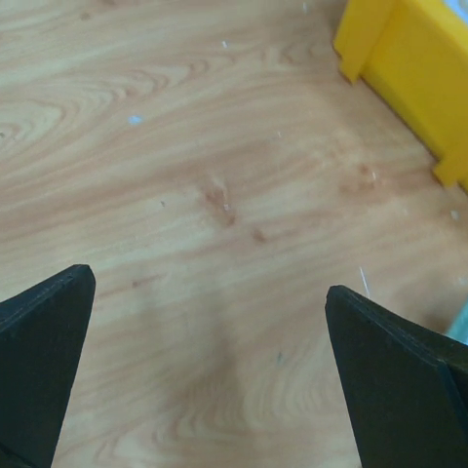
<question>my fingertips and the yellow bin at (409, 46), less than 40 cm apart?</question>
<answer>Yes</answer>
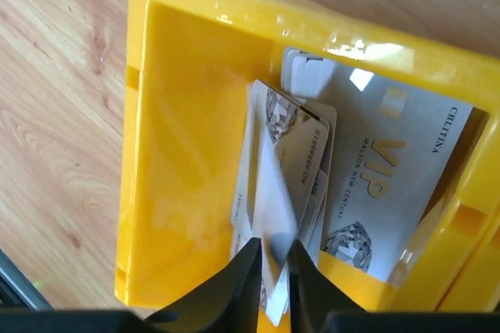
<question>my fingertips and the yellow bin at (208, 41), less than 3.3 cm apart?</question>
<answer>No</answer>
